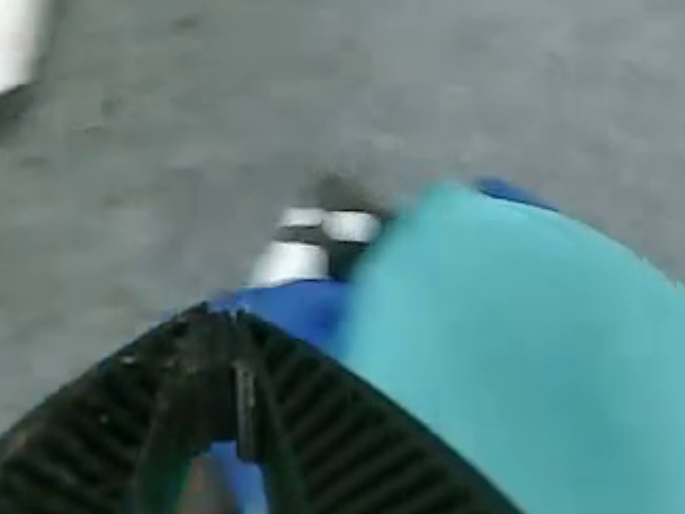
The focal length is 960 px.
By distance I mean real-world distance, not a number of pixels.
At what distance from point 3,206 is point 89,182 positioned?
28 mm

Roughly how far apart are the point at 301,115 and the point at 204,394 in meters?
0.22

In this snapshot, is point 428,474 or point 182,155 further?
point 182,155

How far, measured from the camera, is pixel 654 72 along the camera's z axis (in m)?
0.38

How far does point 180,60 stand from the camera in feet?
1.02

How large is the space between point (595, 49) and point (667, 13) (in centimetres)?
3.7

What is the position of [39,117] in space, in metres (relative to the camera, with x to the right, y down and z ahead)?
(-0.095, -0.044, 0.296)

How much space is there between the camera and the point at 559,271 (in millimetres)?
298

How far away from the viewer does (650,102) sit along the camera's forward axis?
0.38 m

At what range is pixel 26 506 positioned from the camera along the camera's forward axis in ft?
0.31

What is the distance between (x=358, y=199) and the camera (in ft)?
1.08

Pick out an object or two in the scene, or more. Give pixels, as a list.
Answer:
- teal shirt [580, 392]

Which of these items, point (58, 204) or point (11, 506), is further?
point (58, 204)

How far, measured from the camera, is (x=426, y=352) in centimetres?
28.6

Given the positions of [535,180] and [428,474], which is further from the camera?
[535,180]

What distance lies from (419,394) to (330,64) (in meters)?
0.12

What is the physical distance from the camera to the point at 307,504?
0.10 m

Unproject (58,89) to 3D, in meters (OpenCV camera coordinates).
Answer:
(-0.090, -0.053, 0.297)
